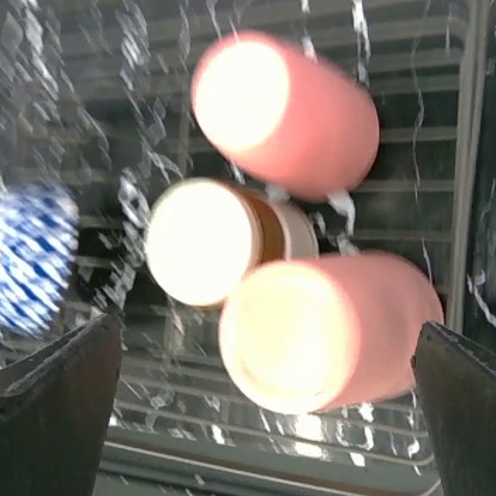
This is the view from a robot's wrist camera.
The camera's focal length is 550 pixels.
To place the blue-and-white patterned bowl at (x=11, y=248) at the dish rack at (x=393, y=6), which direction across the image would it travel, left or right?

right

Would you say the pink cup at (x=281, y=112) is wider than 6 inches? Reply YES or NO.

NO

Regarding the picture, is the dish rack at (x=393, y=6) down or up from the pink cup at (x=281, y=112)?

up

For a robot that picked up the blue-and-white patterned bowl at (x=11, y=248), which way would it carry it to reach the pink cup at (x=281, y=112), left or right in the frame?

right

In this photo, would you say the dish rack at (x=393, y=6) is down or up from the blue-and-white patterned bowl at (x=11, y=248)?

up

